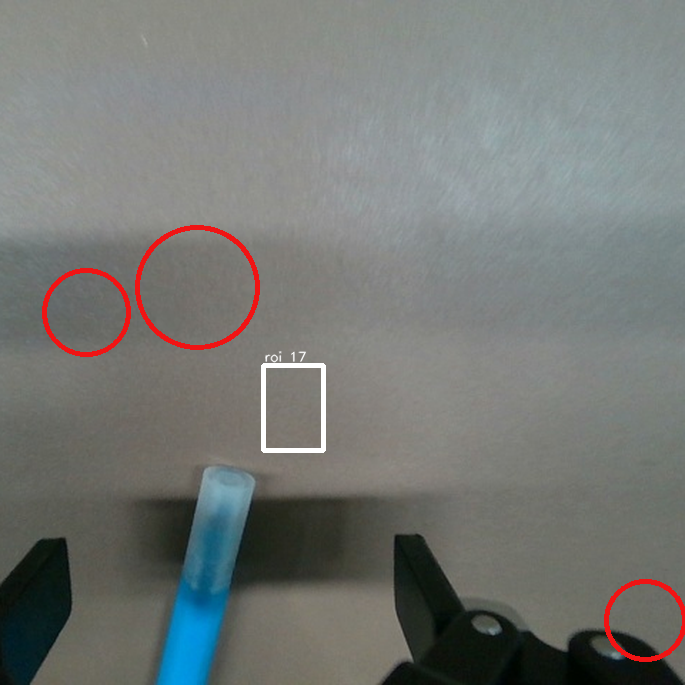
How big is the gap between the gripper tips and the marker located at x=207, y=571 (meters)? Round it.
0.01 m
